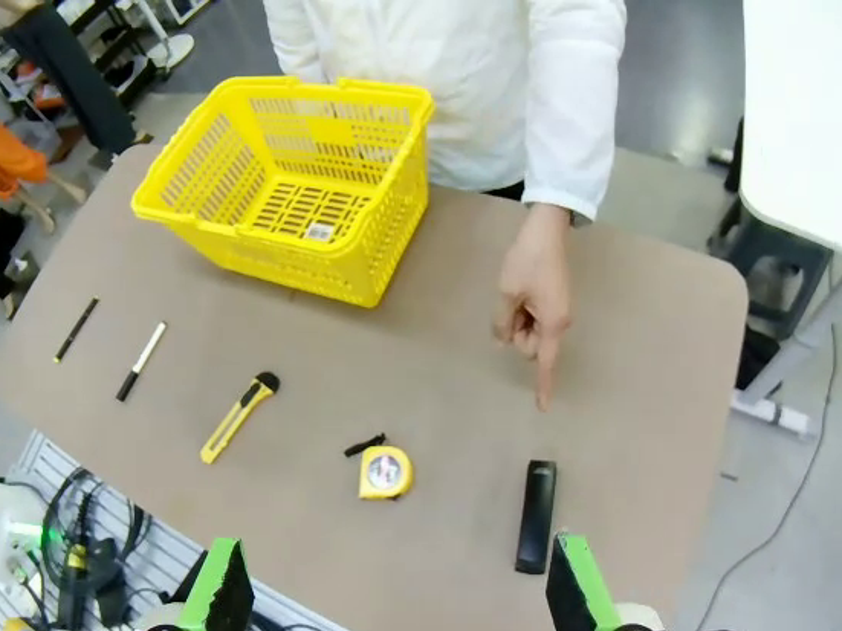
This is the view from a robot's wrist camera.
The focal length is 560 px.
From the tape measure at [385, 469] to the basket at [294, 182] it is 49.4 cm.
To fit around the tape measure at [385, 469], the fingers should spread 5.7 cm.
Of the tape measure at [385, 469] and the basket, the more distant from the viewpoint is the basket.
